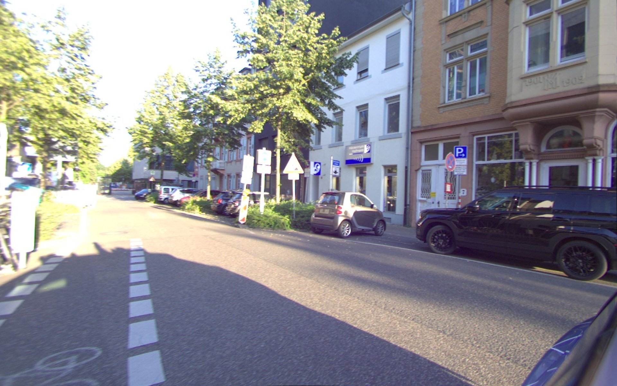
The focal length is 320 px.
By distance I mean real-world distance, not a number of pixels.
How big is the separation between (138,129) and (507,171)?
106ft

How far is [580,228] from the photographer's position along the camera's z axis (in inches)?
240

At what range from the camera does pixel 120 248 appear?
295 inches

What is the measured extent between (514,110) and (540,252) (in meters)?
5.73

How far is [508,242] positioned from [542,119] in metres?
5.72

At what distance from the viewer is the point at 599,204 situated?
7.05 m

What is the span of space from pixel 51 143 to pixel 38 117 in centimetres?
1392

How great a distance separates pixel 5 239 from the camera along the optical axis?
5.13 meters

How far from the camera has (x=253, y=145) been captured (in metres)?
29.8

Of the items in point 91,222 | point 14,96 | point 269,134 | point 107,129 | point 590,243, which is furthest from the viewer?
point 269,134

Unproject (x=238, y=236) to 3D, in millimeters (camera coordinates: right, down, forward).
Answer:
(-2014, 1375, 9702)

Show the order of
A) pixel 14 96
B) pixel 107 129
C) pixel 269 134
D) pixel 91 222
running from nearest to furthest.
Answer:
pixel 14 96, pixel 91 222, pixel 107 129, pixel 269 134

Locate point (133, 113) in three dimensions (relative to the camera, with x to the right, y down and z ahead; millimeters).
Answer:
(-18094, -7752, 33712)

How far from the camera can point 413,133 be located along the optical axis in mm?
15180

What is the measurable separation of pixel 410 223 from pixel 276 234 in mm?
7432

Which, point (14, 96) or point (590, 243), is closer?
point (590, 243)

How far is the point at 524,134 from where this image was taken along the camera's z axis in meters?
10.5

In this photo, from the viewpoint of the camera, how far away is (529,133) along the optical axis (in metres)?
10.4

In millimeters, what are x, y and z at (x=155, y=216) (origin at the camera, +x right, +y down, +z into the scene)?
(-7649, 1327, 16341)

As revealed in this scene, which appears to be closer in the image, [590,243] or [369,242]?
[590,243]

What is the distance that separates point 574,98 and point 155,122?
33.6 m

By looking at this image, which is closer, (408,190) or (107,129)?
(408,190)

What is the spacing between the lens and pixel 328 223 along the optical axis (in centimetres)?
1087
